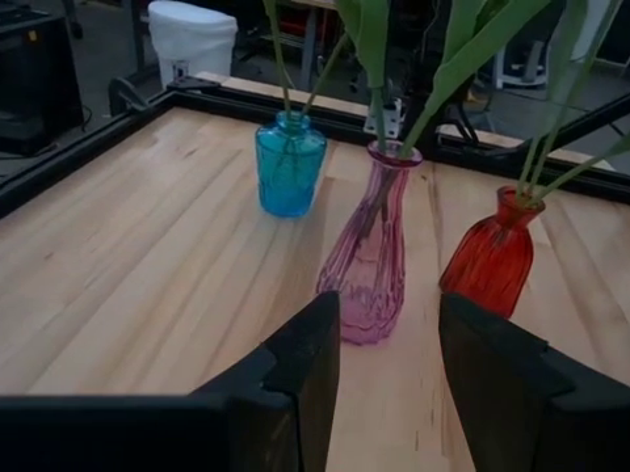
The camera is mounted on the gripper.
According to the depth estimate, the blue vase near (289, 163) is 41.3 centimeters from the camera.
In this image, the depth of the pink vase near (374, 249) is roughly 29.8 centimeters.
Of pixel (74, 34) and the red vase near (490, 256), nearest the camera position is the red vase near (490, 256).
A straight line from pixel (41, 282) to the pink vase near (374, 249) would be 25.0 centimeters long.
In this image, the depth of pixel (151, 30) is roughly 233.1 centimeters.
